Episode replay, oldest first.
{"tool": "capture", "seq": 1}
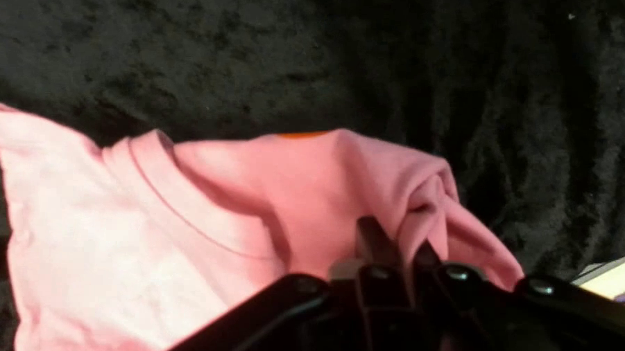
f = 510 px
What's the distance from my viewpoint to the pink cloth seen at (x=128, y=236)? 20.8 centimeters
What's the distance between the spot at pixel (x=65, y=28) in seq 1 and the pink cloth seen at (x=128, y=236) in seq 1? 8.8 centimeters
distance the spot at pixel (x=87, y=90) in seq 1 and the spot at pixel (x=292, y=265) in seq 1 11.6 centimeters
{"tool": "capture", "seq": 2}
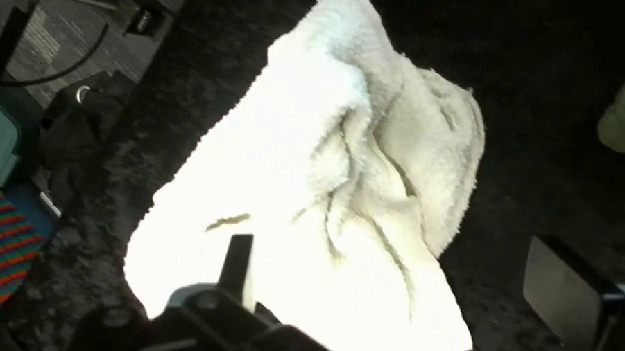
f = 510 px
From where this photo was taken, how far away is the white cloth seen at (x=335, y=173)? 22.6 centimeters
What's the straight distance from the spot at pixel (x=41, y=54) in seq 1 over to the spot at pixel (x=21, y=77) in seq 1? 1.5 centimeters
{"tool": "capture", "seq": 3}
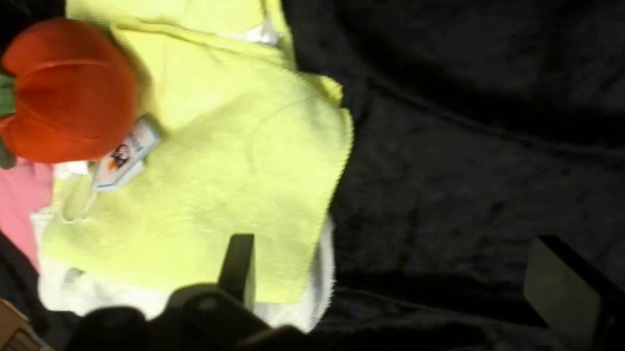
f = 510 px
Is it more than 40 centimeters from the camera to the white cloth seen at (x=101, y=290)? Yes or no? no
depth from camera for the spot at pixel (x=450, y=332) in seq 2 27.8 centimeters
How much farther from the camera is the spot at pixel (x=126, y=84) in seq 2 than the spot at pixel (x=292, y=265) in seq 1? 111.8 centimeters
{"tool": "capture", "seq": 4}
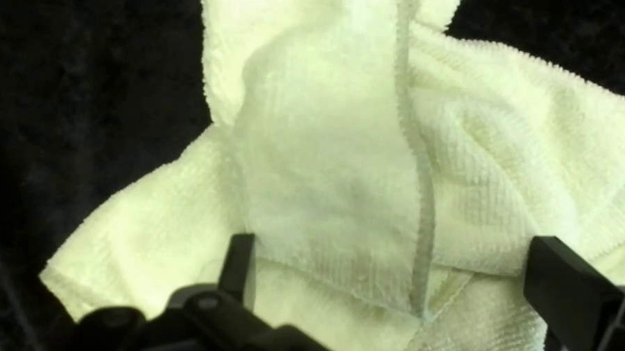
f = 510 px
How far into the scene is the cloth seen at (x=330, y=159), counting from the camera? 15.8 centimeters
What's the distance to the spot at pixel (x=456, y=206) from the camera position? 16.3 centimeters
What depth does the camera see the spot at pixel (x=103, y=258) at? 17.9 centimeters
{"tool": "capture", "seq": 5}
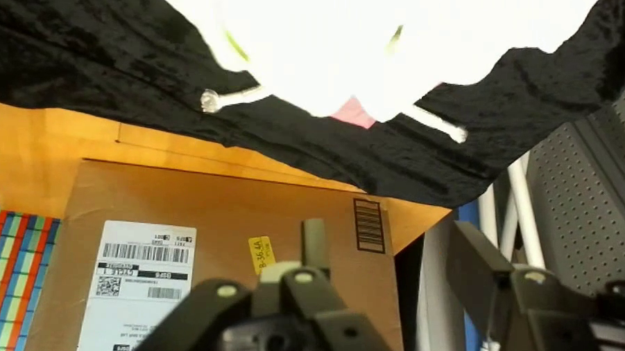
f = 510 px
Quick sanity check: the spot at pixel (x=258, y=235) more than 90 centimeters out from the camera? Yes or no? no
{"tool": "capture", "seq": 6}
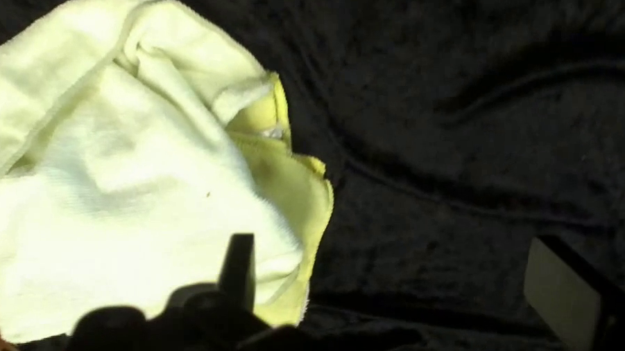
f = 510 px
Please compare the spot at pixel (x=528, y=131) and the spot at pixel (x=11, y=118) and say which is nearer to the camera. the spot at pixel (x=11, y=118)
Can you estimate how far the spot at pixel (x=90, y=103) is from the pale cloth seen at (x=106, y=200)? 6.1 centimeters
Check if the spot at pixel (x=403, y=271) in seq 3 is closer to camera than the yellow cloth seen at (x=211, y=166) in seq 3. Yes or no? no
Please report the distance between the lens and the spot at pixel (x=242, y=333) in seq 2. 9.9 centimeters
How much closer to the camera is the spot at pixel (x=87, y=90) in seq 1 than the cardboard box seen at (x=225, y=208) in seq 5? 40.1 centimeters
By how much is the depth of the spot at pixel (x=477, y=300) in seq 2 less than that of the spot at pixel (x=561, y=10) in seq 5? 9.1 centimeters
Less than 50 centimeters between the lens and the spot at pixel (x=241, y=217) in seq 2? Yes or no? yes
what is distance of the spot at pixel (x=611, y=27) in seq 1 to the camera 19.7 centimeters
